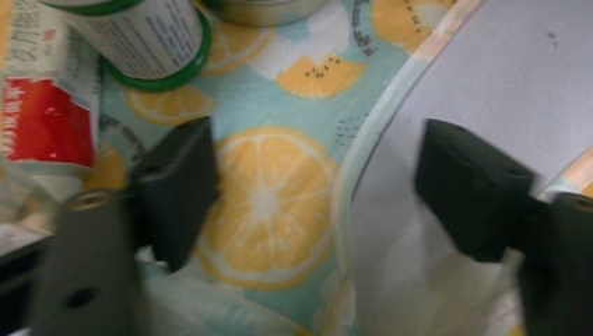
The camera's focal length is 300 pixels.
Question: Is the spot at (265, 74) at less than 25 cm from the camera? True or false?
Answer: True

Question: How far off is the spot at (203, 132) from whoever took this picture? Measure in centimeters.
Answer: 8.2

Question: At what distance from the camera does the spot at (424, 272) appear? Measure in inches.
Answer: 3.7

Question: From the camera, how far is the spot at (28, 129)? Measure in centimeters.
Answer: 8.3

